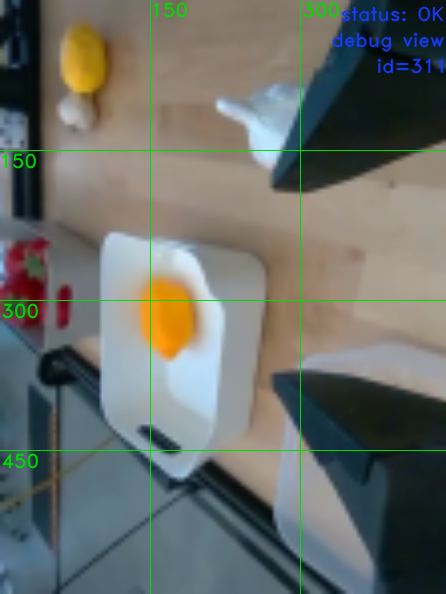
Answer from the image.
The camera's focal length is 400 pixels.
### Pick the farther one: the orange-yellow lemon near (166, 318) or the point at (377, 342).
That's the orange-yellow lemon near (166, 318).

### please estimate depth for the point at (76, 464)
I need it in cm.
I'd say 264.3 centimeters.

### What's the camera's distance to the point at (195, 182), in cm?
It's about 39.1 centimeters away.

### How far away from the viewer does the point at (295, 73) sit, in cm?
It's 30.2 centimeters away.

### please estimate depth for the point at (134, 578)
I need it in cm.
The point at (134, 578) sits about 235.9 centimeters away.

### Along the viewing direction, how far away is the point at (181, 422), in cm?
The camera is 40.9 centimeters from the point at (181, 422).

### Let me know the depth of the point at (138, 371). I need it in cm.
42.7 centimeters, roughly.

